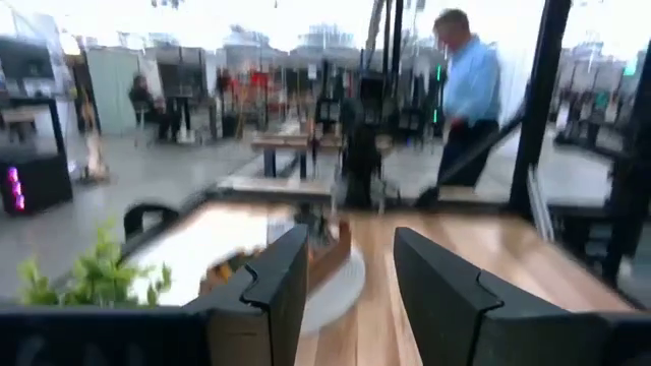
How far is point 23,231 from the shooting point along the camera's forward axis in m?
2.742

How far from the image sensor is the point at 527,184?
0.720m

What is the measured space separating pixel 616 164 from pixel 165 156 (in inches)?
201.40

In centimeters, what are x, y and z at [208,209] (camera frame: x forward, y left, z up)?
(76.3, 27.7, -5.6)

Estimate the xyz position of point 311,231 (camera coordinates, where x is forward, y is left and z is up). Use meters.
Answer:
(0.514, 0.025, -0.071)

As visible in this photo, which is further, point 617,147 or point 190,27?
point 190,27

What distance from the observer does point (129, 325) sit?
3.4cm

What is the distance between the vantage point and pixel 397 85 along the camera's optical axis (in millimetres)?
612

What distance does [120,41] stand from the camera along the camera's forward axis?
428.3cm

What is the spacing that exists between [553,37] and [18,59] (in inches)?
196.88

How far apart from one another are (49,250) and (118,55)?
3008 mm

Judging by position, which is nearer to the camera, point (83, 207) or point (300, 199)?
point (300, 199)

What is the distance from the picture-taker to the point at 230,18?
13.413 feet

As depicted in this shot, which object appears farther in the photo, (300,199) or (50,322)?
(300,199)

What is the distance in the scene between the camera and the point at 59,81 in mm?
3993

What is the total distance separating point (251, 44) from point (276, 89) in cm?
63.1

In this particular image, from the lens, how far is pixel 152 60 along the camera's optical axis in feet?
14.280
